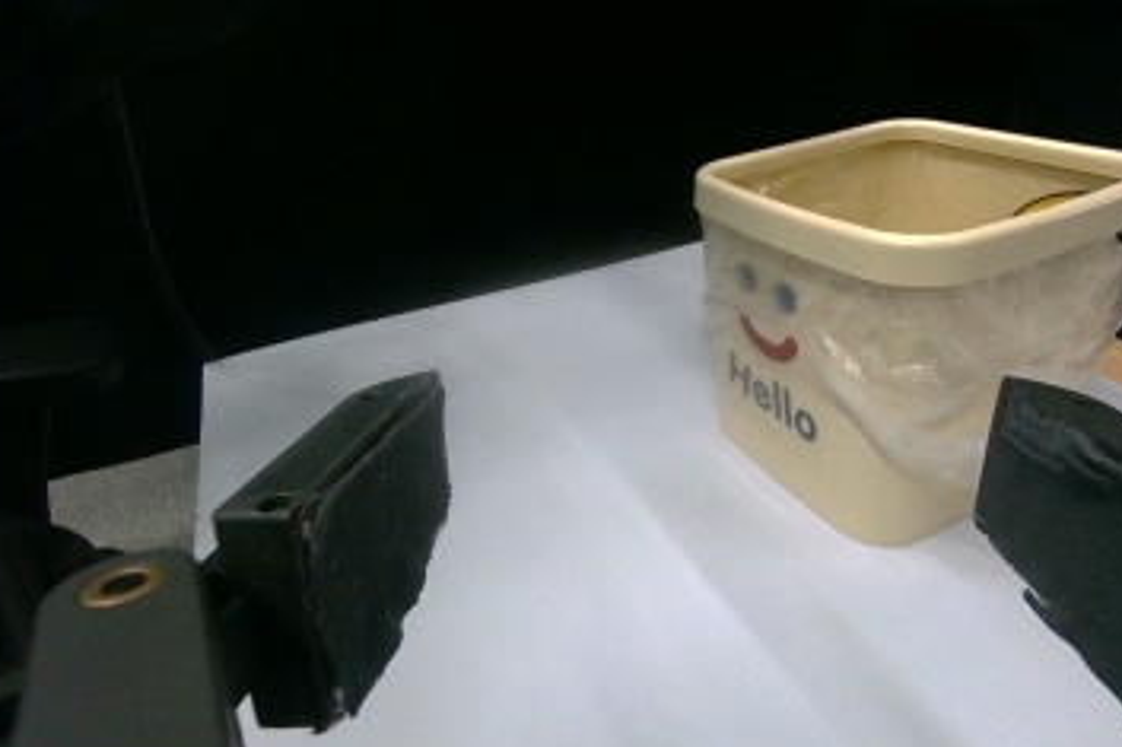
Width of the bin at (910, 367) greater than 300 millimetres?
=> No.
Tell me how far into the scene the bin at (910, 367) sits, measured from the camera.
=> 265 millimetres.
